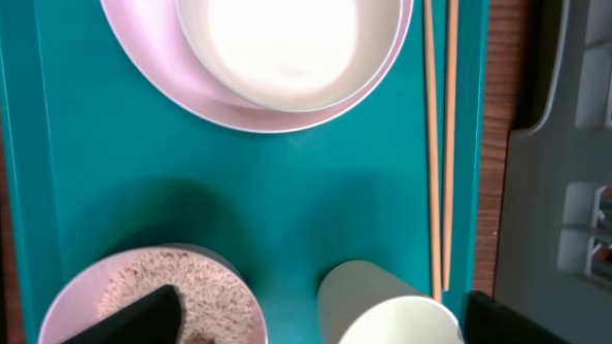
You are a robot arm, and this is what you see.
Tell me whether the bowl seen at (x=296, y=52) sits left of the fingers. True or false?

True.

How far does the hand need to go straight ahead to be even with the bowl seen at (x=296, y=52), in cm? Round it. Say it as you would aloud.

Sixteen centimetres.

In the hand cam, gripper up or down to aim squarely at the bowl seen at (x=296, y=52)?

Up.

